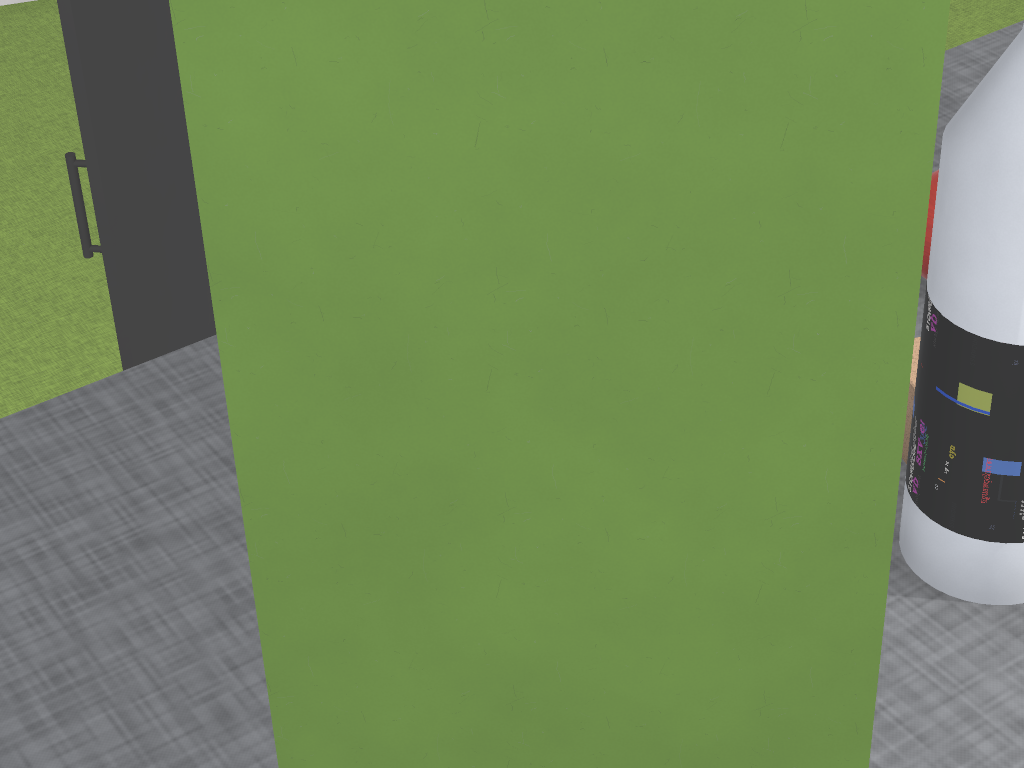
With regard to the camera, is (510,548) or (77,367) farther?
(77,367)

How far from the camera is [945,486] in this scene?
3.158 ft

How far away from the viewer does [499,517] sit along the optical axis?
0.656 m

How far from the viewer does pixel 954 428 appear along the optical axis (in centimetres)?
94.1

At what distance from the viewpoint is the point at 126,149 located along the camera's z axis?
2.162m

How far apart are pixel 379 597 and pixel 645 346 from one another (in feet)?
0.450

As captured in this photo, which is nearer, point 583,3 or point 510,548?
point 583,3

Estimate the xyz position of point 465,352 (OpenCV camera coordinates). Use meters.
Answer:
(-0.014, -0.010, 0.618)

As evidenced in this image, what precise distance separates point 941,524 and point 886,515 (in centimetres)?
34.3

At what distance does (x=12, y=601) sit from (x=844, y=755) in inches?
18.73

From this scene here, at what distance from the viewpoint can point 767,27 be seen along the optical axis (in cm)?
54.7

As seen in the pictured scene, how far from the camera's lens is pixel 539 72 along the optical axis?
0.560 meters

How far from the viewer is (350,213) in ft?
1.939

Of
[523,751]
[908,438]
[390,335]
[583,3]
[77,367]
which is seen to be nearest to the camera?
[583,3]

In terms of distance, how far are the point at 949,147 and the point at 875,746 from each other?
271 mm

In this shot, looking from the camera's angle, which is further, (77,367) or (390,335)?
(77,367)

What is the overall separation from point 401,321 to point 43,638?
44.9 centimetres

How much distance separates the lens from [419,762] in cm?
72.7

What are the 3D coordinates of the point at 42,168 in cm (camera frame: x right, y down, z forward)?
(-69.9, -32.1, 301.0)

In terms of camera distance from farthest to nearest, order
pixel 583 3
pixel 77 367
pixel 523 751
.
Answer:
1. pixel 77 367
2. pixel 523 751
3. pixel 583 3

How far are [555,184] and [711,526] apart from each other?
5.37 inches

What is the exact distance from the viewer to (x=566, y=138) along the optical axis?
1.876 ft

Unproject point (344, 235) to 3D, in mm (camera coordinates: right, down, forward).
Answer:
(-49, -44, 596)
